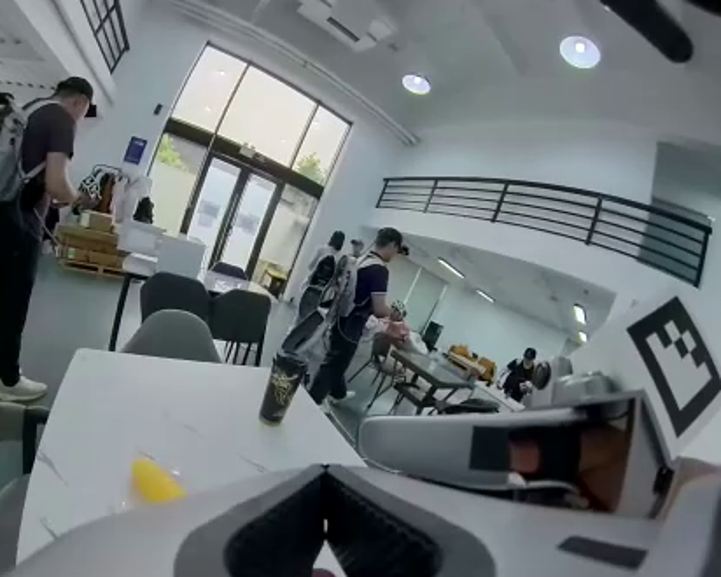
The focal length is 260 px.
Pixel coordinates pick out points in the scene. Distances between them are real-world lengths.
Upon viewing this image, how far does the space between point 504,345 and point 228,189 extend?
21.995 feet

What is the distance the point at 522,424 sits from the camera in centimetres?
9.3

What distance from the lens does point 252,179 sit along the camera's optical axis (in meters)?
4.910

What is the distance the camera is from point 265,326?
1735mm

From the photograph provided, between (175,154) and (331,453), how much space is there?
5.449 metres

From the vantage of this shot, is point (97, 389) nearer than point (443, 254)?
Yes

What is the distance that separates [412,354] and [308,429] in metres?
2.116

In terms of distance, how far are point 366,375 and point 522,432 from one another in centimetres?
343.4

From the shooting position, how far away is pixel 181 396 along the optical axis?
509 millimetres

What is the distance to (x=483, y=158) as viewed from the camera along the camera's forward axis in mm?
4647

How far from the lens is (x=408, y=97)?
561.2 cm

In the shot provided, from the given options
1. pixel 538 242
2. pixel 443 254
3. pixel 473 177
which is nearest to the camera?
pixel 538 242

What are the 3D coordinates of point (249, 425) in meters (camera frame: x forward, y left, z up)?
(0.529, 0.259, -0.320)

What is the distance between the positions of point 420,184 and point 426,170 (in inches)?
14.03

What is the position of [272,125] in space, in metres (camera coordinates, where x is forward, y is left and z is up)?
(4.809, 1.638, 3.317)

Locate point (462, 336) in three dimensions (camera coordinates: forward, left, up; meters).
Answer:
(6.387, -2.559, -1.134)

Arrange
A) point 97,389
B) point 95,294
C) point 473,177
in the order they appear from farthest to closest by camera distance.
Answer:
point 473,177, point 95,294, point 97,389

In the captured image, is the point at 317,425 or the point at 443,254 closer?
the point at 317,425

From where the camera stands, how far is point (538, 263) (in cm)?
357.0

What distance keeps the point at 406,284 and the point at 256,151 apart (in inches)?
176.16

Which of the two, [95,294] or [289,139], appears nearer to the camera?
[95,294]

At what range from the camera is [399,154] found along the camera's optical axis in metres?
6.292

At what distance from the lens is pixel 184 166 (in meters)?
4.081
